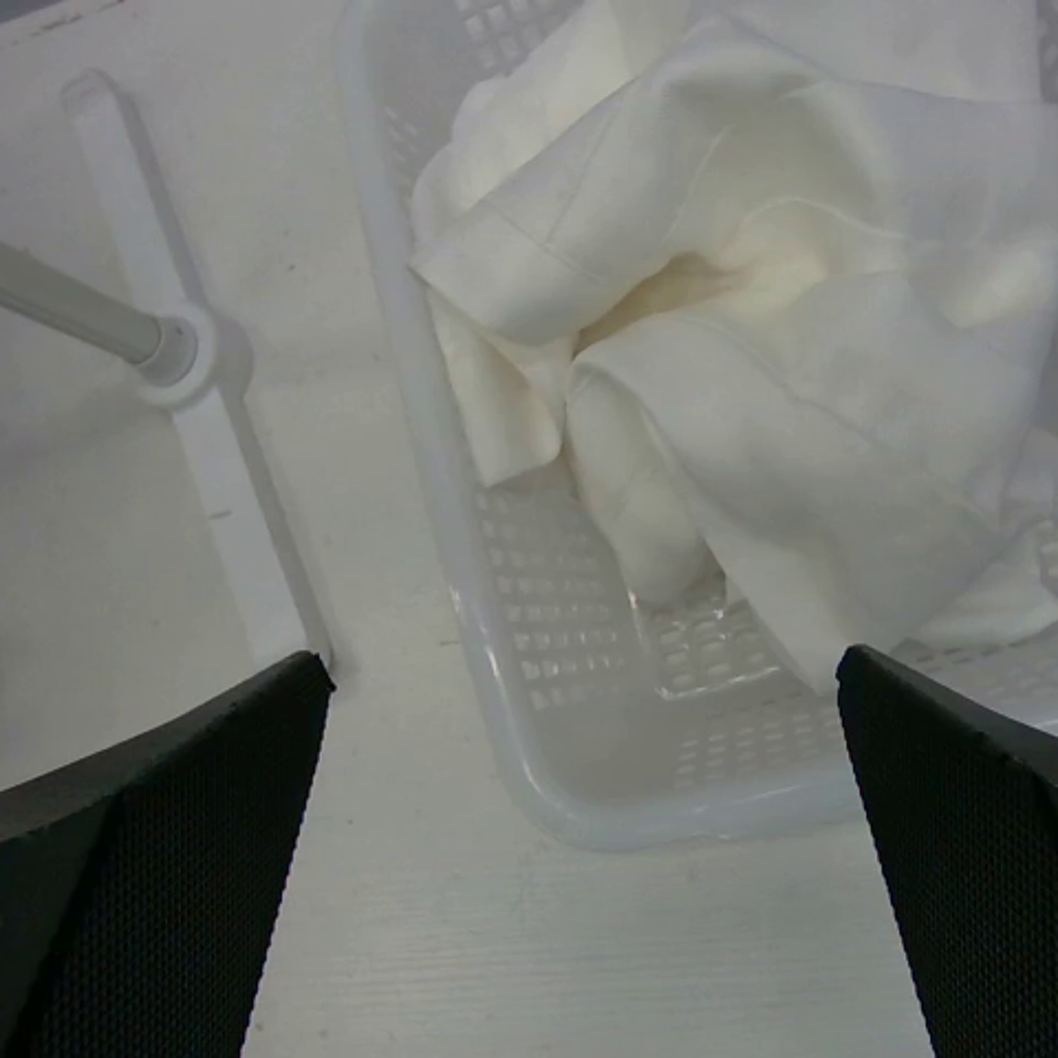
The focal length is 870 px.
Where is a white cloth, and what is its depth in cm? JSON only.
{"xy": [785, 225], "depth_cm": 28.9}
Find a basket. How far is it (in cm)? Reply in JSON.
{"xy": [644, 728], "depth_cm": 33.8}
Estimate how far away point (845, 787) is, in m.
0.253
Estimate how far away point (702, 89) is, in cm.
24.6
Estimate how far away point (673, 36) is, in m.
0.284
